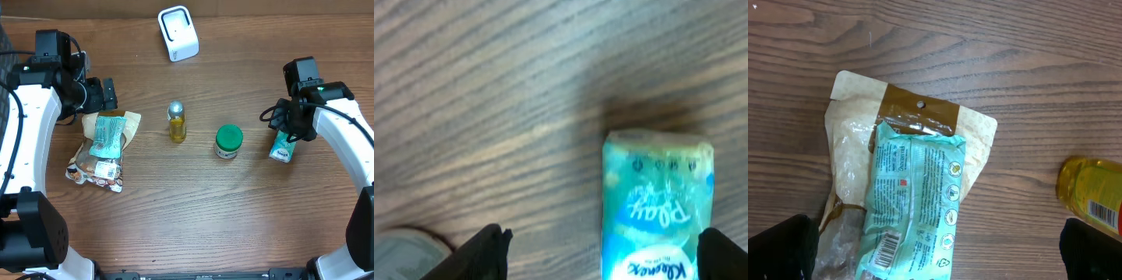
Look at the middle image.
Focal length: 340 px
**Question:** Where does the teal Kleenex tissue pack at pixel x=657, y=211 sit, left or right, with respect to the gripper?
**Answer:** right

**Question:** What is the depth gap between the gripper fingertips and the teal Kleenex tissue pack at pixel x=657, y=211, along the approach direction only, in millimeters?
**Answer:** roughly 43 millimeters

